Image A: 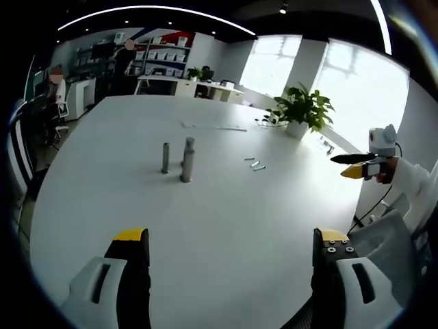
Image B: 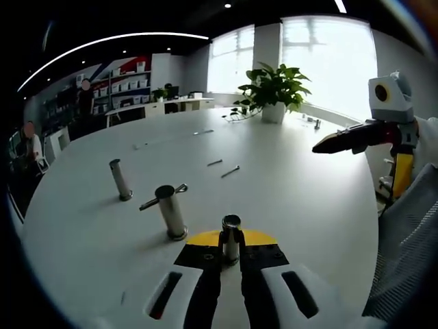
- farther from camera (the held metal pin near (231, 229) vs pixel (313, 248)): pixel (313, 248)
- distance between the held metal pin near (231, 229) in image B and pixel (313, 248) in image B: 0.4 feet
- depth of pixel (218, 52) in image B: 10.4 feet
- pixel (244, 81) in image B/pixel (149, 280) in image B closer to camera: pixel (149, 280) in image B
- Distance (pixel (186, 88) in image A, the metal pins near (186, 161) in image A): 9.3 feet
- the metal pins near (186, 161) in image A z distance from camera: 0.8 feet
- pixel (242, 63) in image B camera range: 9.0 feet
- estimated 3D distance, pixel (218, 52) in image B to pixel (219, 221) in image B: 14.7 feet
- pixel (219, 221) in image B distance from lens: 0.6 feet
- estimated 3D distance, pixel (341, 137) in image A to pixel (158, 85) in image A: 15.3 feet
